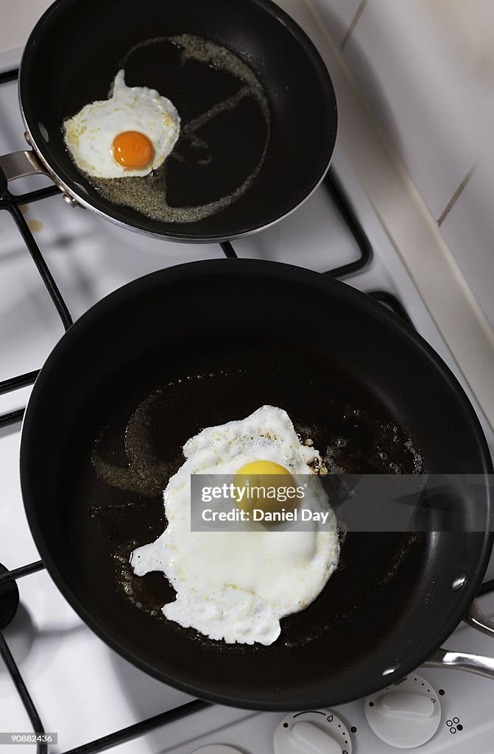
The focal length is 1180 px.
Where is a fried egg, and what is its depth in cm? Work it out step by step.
Position in the image: (248, 555)
Edge pixels: (225, 640), (264, 406)
Span in pixels = √((264 - 225)² + (640 - 406)²) = 237 px
Physical span ≈ 13.9 cm
Distance = focal length × physical span / span in pixels = 1180 × 13.9 / 237 = 69.2 cm
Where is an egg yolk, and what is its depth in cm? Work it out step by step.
Position in the image: (265, 484)
Edge pixels: (235, 475), (297, 501)
Span in pixels = √((297 - 235)² + (501 - 475)²) = 67 px
Physical span ≈ 4.0 cm
Distance = focal length × physical span / span in pixels = 1180 × 4.0 / 67 = 70.4 cm
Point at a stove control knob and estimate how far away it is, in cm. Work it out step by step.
Position in the image: (404, 713)
Edge pixels: (370, 726), (438, 699)
Span in pixels = √((438 - 370)² + (726 - 699)²) = 73 px
Physical span ≈ 4.1 cm
Distance = focal length × physical span / span in pixels = 1180 × 4.1 / 73 = 66.3 cm
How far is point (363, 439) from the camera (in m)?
0.73
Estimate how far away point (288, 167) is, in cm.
81.1
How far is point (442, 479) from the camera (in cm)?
71.7
